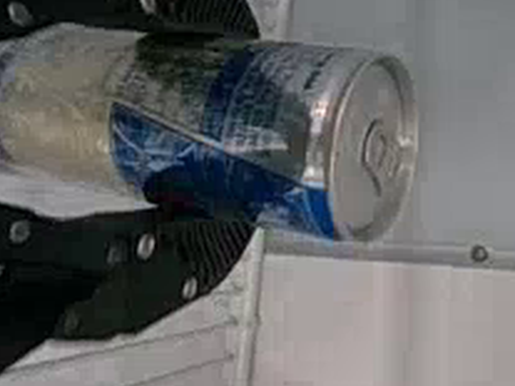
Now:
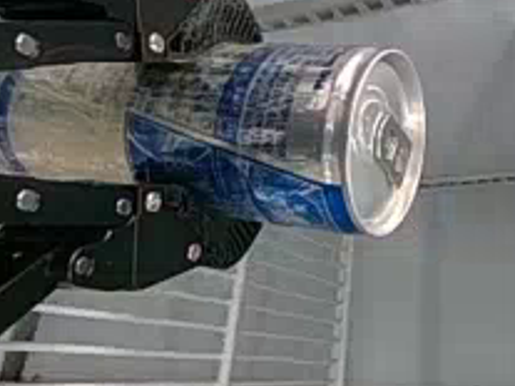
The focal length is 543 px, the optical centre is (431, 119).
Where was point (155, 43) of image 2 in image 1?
moved
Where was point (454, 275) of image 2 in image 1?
[449, 70]
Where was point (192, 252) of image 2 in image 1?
on the gripper
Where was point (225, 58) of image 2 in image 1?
moved
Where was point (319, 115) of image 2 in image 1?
moved
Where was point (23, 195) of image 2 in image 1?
on the gripper
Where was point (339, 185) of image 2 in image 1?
moved
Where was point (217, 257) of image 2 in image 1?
on the gripper
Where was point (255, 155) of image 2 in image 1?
moved
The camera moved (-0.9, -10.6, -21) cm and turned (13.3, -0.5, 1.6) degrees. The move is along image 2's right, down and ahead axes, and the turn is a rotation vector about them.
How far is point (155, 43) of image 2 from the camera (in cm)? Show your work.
In image 1: it moved, so can't triangulate
Estimated depth ≈ 13.6 cm
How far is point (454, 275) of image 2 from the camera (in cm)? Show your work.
In image 1: (449, 70)
Lens distortion: small
Corrected for the turn = (449, 70) rotated by (-13.3, 0.5, -1.6) degrees = (454, 196)
Shift in y = 196 − 275 = -79 px
Pixels from centre = 196 − 119 = 77 px
Depth = (focal length × move down − pixels from centre × move ahead) / shift = (543 × (-10.6) − 77 × (-21)) / (-79) = (-5755.8 − (-1617)) / (-79) = -4138.8 / (-79) = 52.4 cm
